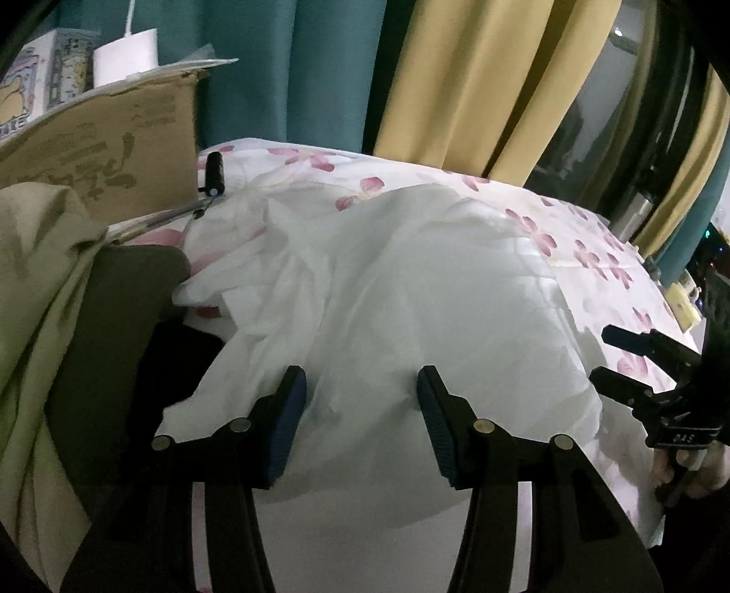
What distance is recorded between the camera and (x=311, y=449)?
0.324ft

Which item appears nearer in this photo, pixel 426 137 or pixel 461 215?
pixel 461 215

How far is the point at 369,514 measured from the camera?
0.088 m

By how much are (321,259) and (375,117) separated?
1.007 ft

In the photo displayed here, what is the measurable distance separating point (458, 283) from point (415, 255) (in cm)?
2.7

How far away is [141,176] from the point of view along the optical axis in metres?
0.165

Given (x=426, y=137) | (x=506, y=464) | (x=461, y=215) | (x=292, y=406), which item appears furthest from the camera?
(x=426, y=137)

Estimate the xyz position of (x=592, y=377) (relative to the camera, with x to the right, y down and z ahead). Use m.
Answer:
(0.152, 0.051, 0.134)

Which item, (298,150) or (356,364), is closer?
(356,364)

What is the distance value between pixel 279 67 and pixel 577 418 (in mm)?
409

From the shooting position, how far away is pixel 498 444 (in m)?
0.063

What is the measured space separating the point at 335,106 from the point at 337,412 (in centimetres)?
34.6

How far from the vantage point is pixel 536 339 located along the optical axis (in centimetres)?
13.6

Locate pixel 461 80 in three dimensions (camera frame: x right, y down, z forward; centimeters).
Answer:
(12.5, -27.8, 26.0)

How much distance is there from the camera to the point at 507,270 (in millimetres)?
158

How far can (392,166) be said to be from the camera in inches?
14.24

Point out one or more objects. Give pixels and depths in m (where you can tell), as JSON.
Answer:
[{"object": "cardboard box", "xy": [105, 150]}, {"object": "white garment", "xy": [410, 296], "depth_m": 0.136}]

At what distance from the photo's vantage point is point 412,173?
36.4 centimetres
